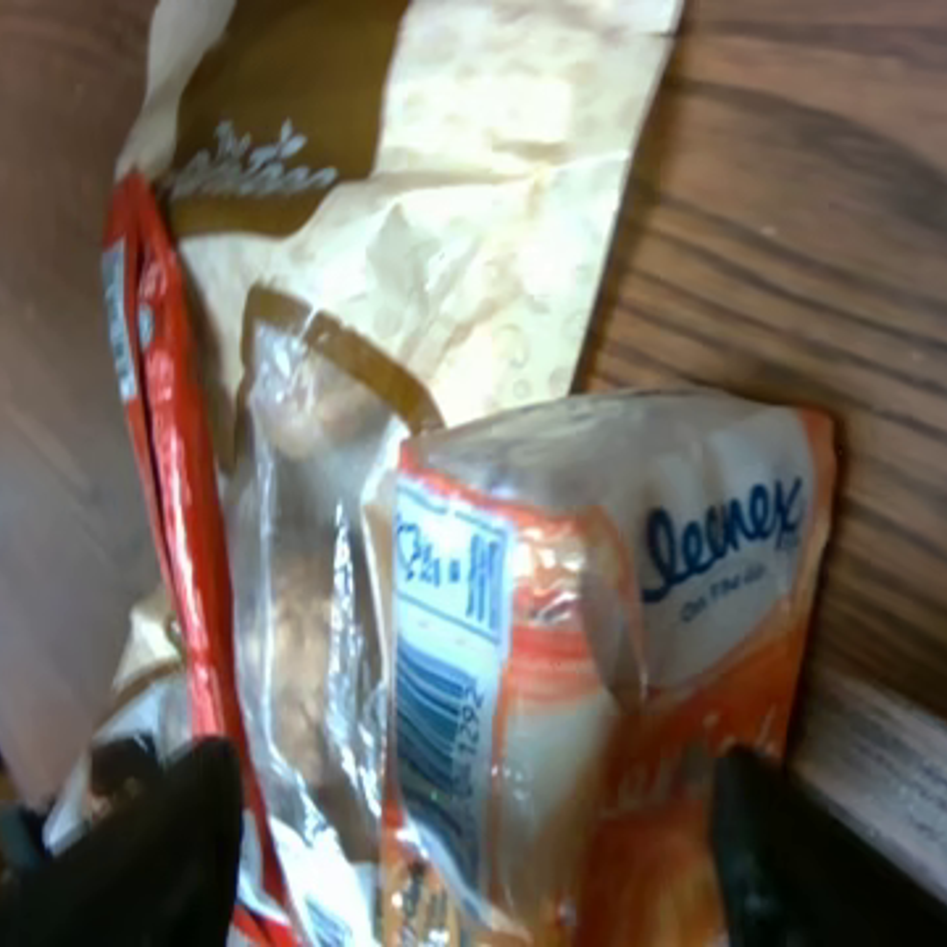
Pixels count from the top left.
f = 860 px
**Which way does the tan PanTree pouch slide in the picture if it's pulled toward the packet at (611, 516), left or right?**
right

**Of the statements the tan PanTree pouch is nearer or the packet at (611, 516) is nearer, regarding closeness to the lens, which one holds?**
the packet is nearer

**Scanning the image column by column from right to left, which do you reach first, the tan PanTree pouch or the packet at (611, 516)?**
the packet

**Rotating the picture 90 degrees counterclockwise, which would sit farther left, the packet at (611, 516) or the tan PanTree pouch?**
the tan PanTree pouch

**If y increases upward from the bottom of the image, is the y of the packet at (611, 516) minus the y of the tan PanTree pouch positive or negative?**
negative

